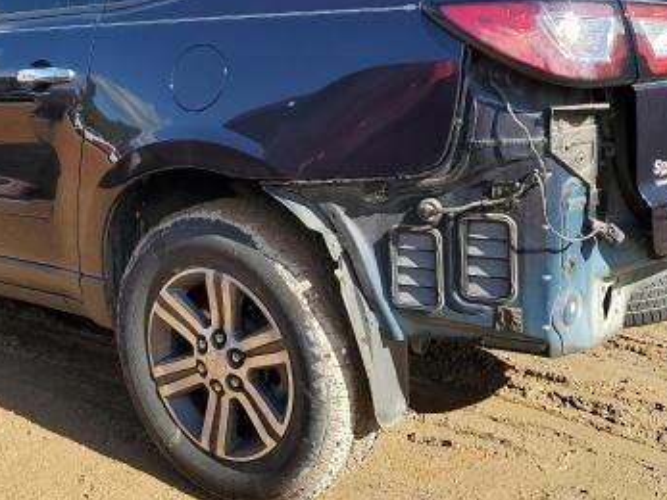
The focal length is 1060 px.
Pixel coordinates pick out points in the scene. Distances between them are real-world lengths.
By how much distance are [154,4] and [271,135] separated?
2.22 feet

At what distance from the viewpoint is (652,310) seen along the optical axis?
300 cm

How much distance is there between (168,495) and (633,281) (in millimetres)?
1511

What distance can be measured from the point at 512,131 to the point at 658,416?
5.06 ft

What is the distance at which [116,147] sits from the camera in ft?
10.4

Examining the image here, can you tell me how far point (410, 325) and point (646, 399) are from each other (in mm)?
1370

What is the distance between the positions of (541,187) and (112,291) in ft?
5.00

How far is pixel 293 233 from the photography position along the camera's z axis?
297 centimetres

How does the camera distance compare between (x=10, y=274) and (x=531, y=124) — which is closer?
(x=531, y=124)

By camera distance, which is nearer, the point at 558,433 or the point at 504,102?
the point at 504,102

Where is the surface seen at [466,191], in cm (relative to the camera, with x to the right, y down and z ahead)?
(32, -14, 262)

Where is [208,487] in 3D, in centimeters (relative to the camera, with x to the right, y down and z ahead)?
(-37, 71, 318)

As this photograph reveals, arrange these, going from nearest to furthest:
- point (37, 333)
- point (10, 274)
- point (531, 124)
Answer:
point (531, 124) < point (10, 274) < point (37, 333)

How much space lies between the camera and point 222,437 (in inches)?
124

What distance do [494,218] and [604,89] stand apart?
403 millimetres

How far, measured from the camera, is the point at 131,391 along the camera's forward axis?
333 centimetres

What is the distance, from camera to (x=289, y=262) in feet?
9.58

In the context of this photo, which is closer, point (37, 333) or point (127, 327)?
point (127, 327)

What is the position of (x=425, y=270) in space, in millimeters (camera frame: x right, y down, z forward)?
(233, 50, 2713)

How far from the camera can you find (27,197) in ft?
11.6

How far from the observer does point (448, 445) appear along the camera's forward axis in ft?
11.5

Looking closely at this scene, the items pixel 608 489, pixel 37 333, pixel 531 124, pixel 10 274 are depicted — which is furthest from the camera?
pixel 37 333

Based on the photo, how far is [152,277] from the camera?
3172 mm
